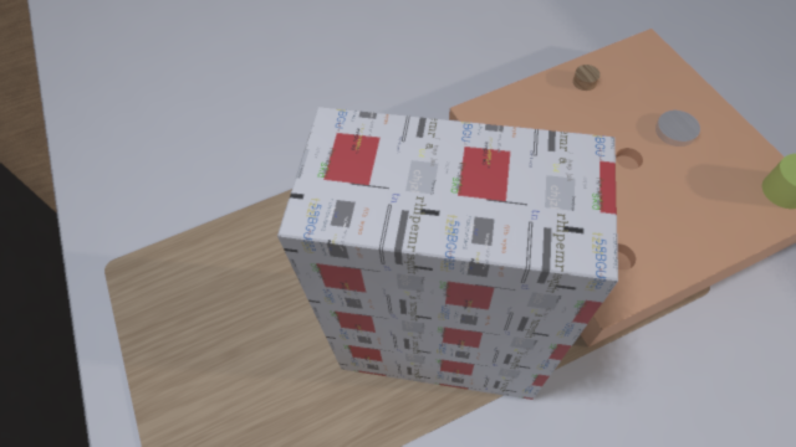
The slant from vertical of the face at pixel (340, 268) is 0 deg.
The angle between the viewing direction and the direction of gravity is 30 deg.
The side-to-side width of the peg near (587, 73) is 2.0 centimetres.
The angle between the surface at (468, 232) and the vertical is 90 deg.
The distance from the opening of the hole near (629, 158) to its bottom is 1.0 centimetres.
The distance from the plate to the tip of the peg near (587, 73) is 1.0 centimetres.
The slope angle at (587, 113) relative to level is 0 deg.
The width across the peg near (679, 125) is 3.1 centimetres.
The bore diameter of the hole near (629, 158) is 2.1 centimetres.
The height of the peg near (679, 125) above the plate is 0.7 centimetres.
